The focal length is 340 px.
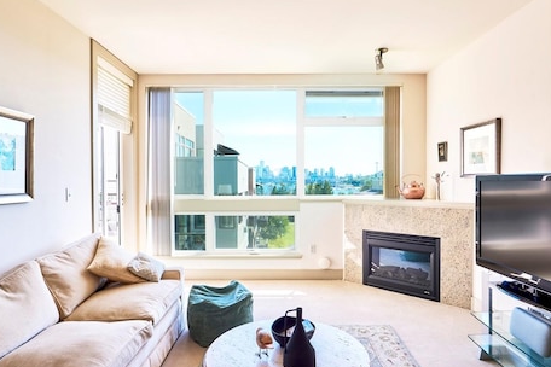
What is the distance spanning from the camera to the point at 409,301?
11.9 ft

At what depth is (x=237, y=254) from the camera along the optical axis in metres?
4.46

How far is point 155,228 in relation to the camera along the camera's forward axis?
4.37 metres

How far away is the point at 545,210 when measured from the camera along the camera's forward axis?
2050mm

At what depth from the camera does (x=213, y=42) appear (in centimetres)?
322

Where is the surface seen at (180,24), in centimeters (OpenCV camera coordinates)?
(-80, -134, 283)

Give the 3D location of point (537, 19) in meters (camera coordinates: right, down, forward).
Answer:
(1.91, -1.20, 2.45)

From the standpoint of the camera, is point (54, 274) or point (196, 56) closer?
point (54, 274)

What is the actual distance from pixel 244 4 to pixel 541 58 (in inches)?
86.0

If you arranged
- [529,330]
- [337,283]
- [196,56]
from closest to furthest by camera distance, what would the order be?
[529,330] → [196,56] → [337,283]

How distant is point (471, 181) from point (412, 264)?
1.12m

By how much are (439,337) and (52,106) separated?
3.63 m

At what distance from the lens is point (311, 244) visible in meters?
4.41

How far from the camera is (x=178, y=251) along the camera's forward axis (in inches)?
176

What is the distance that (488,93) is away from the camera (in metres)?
3.07

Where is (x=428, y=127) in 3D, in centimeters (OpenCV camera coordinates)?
(195, -72, 432)

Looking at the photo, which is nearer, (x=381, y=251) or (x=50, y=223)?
(x=50, y=223)

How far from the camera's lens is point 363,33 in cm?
303

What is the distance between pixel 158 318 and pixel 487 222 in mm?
2485

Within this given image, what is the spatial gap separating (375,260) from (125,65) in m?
3.75

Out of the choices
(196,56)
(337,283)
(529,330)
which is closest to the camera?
(529,330)

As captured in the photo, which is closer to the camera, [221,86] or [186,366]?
[186,366]

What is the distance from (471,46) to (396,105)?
3.90ft
